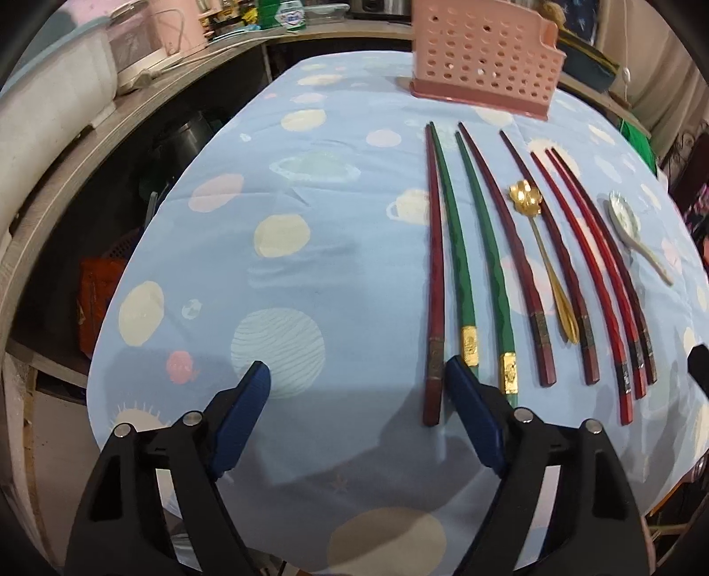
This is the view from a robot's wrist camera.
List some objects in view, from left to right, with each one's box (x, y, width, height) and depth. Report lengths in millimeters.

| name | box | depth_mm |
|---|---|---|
| metal pot | [159, 112, 55, 64] | 411 |
| dark red chopstick | [423, 125, 22, 302] | 118 |
| green chopstick | [430, 122, 49, 253] | 120 |
| green chopstick | [456, 132, 62, 276] | 107 |
| dark red chopstick | [458, 122, 99, 265] | 108 |
| gold spoon | [509, 180, 71, 164] | 158 |

